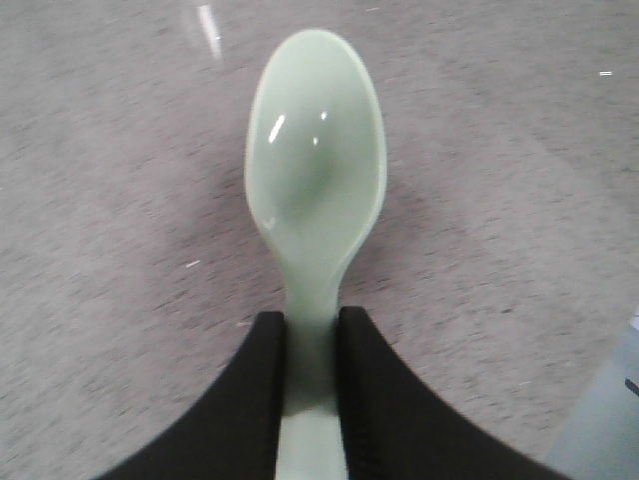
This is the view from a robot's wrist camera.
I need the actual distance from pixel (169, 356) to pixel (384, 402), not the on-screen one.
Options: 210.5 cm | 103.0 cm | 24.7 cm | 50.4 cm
24.7 cm
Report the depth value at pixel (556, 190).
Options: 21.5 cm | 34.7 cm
34.7 cm
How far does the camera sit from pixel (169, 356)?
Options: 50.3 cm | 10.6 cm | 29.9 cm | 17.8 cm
29.9 cm
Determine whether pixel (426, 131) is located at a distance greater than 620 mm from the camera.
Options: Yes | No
No
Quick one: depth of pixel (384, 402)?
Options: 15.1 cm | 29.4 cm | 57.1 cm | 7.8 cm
7.8 cm
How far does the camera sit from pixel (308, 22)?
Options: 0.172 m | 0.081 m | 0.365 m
0.365 m
